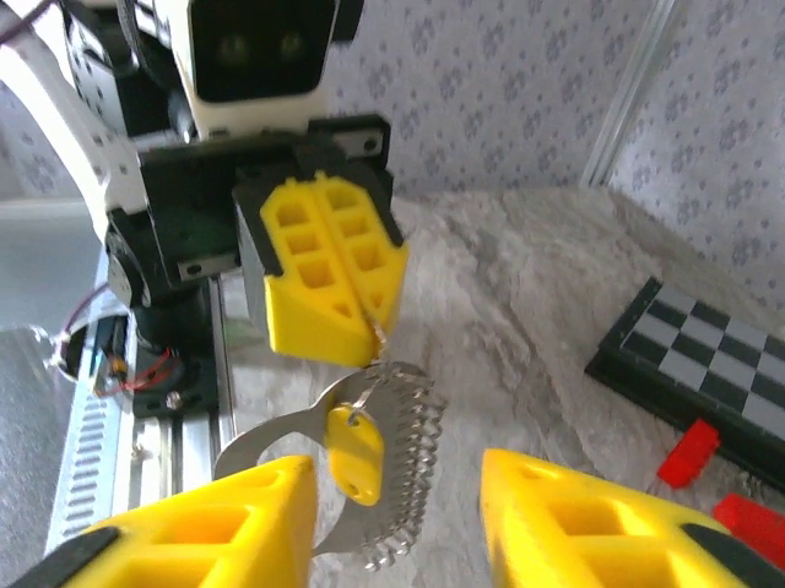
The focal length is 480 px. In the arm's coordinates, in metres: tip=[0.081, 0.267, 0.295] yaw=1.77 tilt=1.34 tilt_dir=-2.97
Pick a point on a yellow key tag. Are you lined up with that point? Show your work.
Yellow key tag: at (356, 446)
Where the gripper would land if lowered straight down: below the picture
Gap right in the picture: about -0.007 m
Gap up in the picture: about 0.039 m
Picture right, in the arm's axes = (cos(yaw), sin(yaw)) = (cos(1.77), sin(1.77)) = (-0.198, 0.980)
Picture up, in the arm's axes = (-sin(yaw), cos(yaw)) = (-0.980, -0.198)
Move = gap right * picture right + gap up * picture up = -0.007 * (-0.198, 0.980) + 0.039 * (-0.980, -0.198) = (-0.037, -0.015) m
Target = tip + move = (0.081, 0.267) + (-0.037, -0.015) = (0.044, 0.252) m
Length of the move = sqrt((-0.037)^2 + (-0.015)^2) = 0.040 m
Lined up (within 0.02 m)? 0.040 >= 0.02, so no
